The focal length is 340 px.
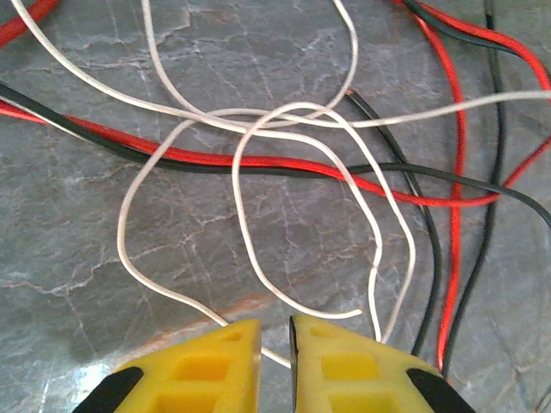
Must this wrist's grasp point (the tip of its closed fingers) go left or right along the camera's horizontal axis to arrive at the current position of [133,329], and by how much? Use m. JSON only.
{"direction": "left", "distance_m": 0.045}

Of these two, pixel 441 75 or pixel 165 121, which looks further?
pixel 441 75

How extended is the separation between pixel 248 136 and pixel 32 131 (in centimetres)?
6.1

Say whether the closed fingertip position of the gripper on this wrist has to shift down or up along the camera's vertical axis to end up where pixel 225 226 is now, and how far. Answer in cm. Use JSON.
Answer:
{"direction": "up", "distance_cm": 2.8}

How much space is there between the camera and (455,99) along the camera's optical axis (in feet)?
0.462

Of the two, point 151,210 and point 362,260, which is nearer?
point 151,210

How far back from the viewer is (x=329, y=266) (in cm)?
13.0

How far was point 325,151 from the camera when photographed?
0.122 meters

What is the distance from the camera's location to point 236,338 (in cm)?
7.8

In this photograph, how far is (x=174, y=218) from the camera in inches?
4.22

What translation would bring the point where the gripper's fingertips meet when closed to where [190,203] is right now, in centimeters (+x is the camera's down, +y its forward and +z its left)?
(-3.6, 1.5, 2.7)

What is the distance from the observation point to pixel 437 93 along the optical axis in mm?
141

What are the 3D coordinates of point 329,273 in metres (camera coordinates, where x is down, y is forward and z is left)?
(0.025, 0.130, -0.022)

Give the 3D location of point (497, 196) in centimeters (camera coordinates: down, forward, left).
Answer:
(-0.5, 15.1, -10.1)

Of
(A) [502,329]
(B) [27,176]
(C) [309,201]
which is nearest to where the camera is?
(B) [27,176]

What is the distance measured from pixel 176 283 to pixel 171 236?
16 millimetres

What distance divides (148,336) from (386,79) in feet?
0.415

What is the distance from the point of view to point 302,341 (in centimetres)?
7.5

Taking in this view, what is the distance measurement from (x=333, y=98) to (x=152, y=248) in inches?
3.21

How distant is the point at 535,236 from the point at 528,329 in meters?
0.050

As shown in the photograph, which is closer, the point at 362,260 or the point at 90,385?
the point at 90,385

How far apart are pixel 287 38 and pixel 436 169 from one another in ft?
0.273

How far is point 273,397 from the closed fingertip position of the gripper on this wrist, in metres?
0.049

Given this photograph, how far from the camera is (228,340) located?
0.253 feet

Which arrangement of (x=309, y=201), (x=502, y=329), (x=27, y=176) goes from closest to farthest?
(x=27, y=176)
(x=309, y=201)
(x=502, y=329)

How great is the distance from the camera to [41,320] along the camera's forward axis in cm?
9.6

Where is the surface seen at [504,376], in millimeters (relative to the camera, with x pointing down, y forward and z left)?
(89, 176, -122)
